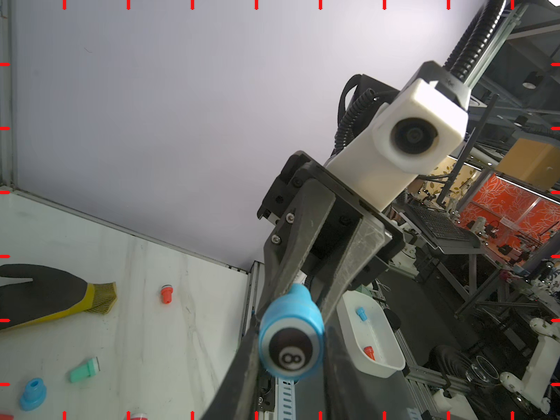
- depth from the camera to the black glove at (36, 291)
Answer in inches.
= 18.5
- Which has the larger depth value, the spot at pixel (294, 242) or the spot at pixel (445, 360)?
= spot at pixel (445, 360)
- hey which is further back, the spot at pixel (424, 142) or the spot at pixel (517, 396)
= spot at pixel (517, 396)
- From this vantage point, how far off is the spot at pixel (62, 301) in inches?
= 18.7
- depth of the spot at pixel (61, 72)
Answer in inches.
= 23.3
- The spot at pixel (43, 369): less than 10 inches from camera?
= No
